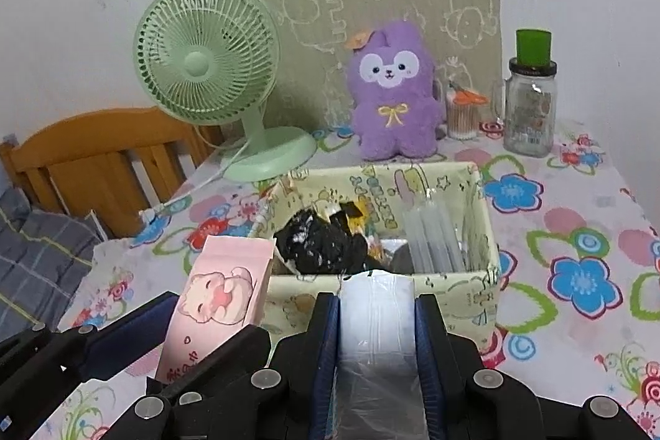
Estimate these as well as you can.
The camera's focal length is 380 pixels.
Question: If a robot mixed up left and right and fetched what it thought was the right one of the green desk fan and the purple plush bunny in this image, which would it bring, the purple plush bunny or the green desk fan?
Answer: the green desk fan

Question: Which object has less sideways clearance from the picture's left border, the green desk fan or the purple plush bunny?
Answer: the green desk fan

